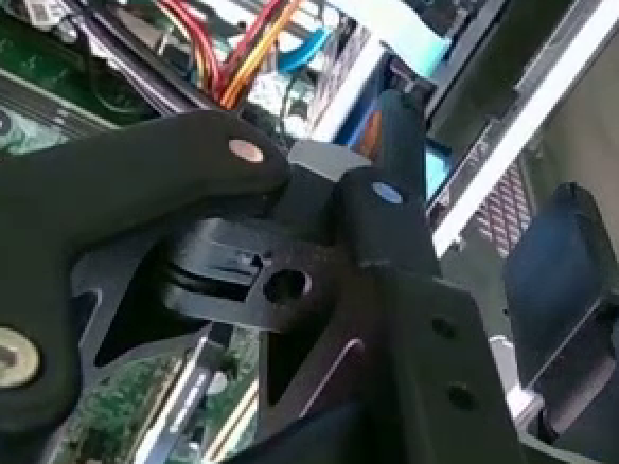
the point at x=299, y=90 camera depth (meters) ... 0.33
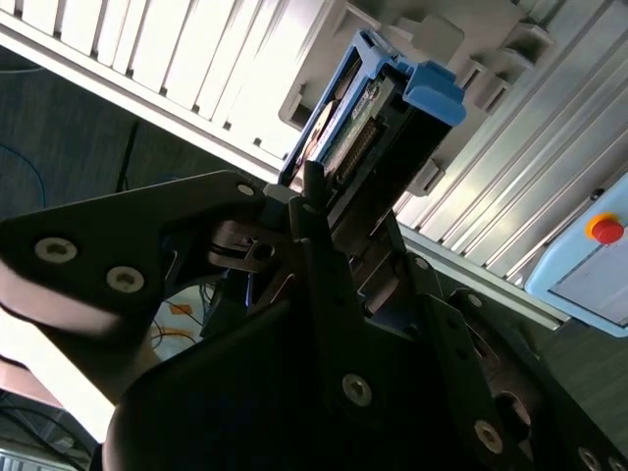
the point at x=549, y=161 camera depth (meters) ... 0.46
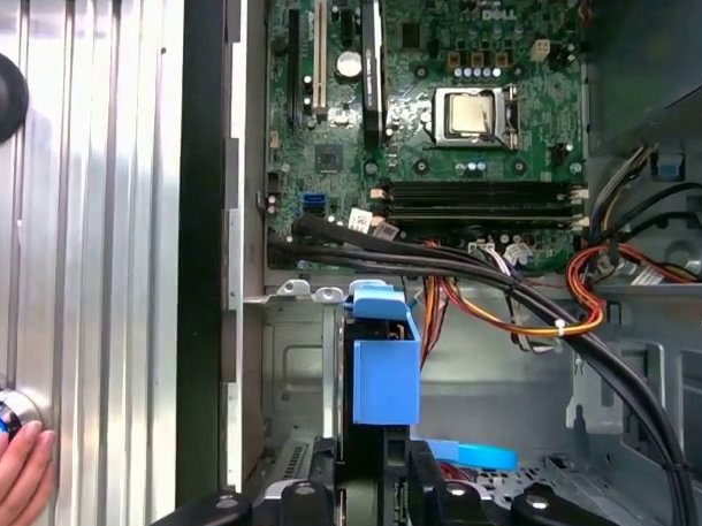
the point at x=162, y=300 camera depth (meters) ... 0.37
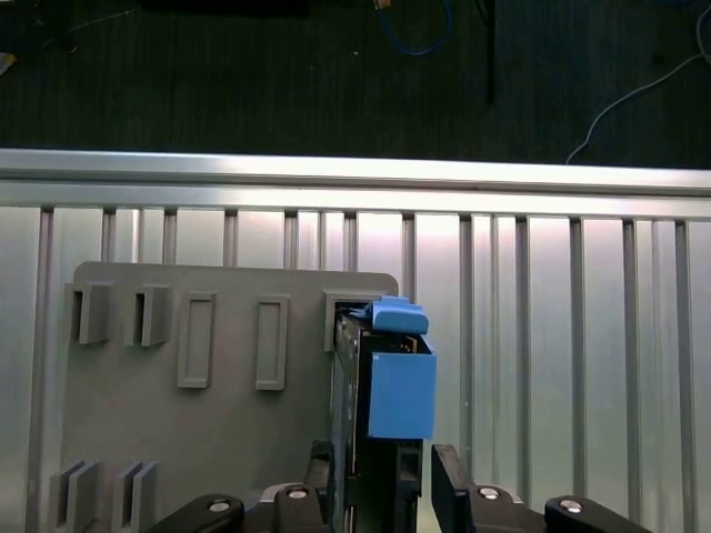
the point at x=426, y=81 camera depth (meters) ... 1.13
